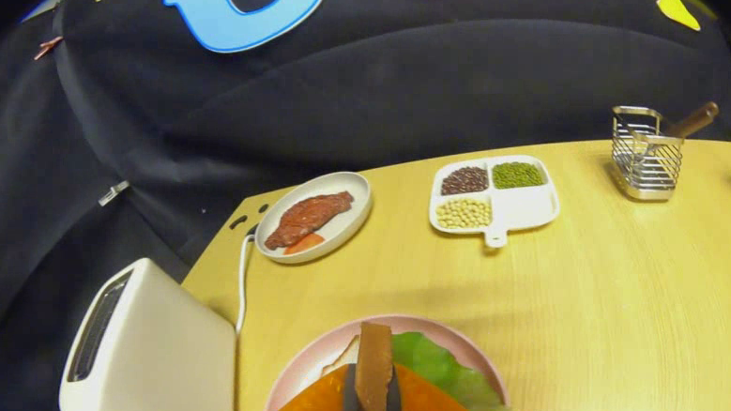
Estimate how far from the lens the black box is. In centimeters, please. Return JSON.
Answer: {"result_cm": null}
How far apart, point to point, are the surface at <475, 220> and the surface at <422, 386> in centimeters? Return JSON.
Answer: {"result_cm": 24.9}
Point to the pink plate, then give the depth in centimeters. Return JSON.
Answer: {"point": [458, 338], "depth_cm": 19.2}
